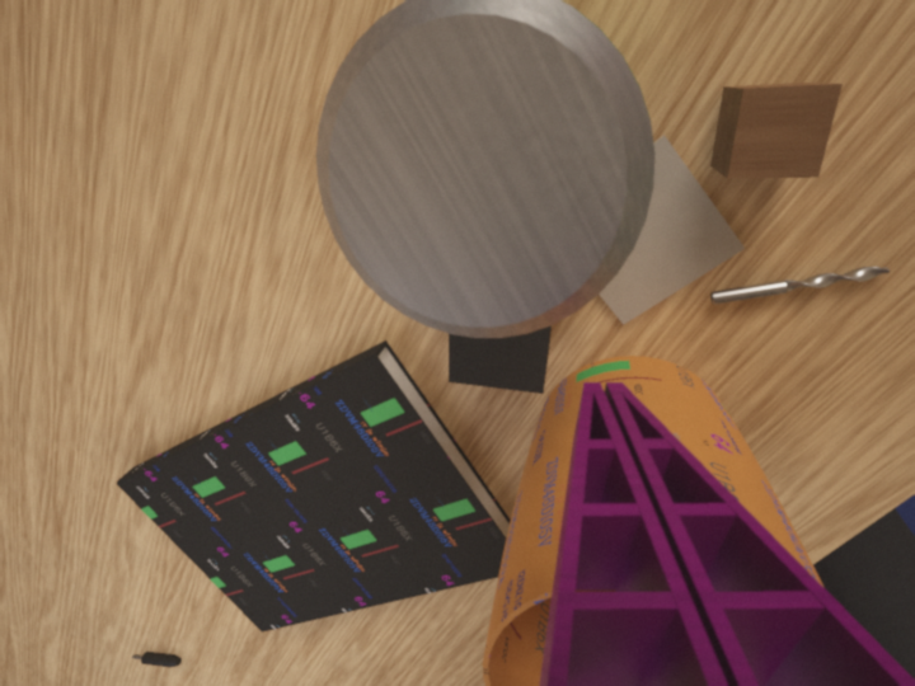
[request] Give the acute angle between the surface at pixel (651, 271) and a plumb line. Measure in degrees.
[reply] 90 deg
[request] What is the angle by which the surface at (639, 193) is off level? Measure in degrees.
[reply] 45 deg
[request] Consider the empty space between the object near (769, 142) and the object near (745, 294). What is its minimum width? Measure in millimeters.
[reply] 42 millimetres
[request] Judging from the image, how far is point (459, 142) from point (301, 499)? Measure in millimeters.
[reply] 267 millimetres
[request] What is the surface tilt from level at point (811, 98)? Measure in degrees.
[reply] 0 deg
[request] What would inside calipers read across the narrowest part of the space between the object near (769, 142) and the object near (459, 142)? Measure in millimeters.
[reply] 35 millimetres
